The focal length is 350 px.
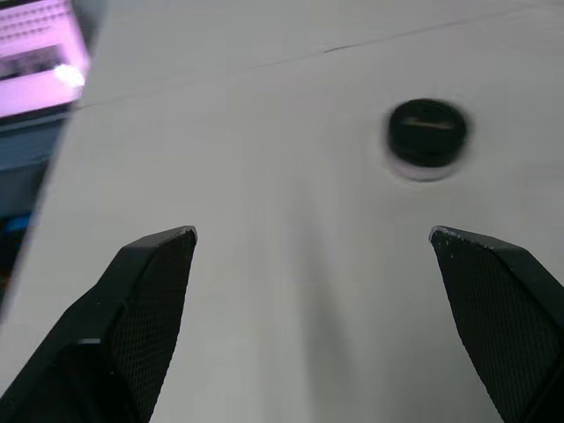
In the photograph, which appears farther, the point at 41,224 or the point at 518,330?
the point at 41,224

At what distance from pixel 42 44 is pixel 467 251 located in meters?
0.93

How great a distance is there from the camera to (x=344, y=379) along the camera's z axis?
157mm

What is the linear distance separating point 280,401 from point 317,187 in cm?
13.1

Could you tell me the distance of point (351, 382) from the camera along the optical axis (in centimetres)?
15.4

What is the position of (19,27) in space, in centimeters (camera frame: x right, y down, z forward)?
(-55.2, -37.8, 72.5)

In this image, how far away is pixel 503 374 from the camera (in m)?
0.07

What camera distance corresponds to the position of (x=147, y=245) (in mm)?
76

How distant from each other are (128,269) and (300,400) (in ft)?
0.41

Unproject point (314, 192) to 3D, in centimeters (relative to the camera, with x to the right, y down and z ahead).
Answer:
(2.2, -1.0, 23.4)

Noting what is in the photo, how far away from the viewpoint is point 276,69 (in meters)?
0.34

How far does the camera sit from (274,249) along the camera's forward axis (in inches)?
8.37

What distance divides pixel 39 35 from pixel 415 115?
0.84 meters

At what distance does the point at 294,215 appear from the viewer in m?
0.23

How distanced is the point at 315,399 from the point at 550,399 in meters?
0.12

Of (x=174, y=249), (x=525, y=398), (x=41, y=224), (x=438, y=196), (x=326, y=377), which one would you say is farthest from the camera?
(x=41, y=224)

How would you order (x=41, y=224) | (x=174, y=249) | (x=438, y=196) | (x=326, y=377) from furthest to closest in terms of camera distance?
(x=41, y=224)
(x=438, y=196)
(x=326, y=377)
(x=174, y=249)

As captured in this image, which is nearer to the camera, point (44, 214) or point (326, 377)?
point (326, 377)

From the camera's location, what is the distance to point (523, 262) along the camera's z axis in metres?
0.07

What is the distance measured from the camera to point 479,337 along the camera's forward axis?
7.6 centimetres

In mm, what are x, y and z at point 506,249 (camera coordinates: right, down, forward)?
(49, 9, 74)

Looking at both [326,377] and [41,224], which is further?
[41,224]

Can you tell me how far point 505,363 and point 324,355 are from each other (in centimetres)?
11.2
